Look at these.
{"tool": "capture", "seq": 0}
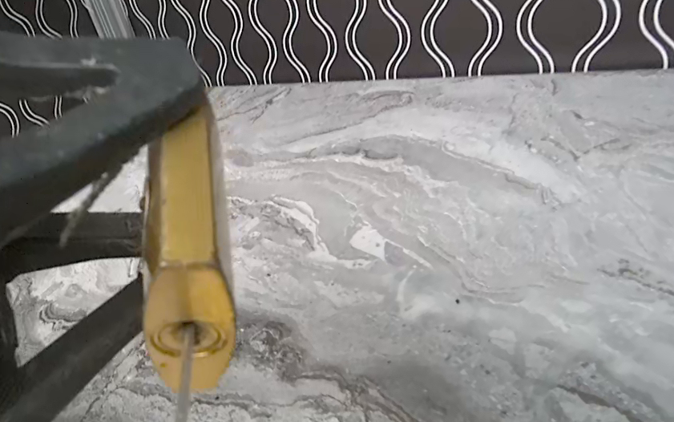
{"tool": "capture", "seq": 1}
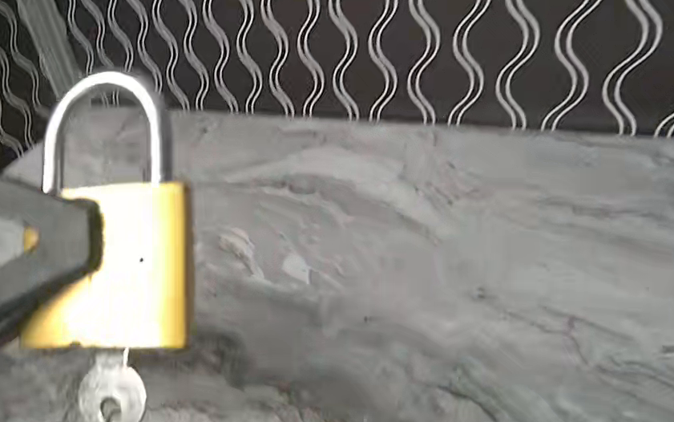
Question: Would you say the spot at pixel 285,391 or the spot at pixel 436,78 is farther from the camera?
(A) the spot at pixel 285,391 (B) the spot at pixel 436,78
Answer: (B) the spot at pixel 436,78

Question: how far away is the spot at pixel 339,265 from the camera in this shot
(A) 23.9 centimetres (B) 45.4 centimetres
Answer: (B) 45.4 centimetres

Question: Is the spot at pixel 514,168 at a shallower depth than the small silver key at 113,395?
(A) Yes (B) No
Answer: (B) No

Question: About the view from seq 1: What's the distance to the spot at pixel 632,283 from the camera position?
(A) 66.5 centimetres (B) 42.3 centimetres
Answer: (B) 42.3 centimetres

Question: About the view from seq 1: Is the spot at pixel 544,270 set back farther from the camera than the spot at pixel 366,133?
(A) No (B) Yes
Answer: (A) No

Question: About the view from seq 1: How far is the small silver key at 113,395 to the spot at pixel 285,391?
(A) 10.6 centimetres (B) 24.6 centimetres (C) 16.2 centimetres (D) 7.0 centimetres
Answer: (B) 24.6 centimetres

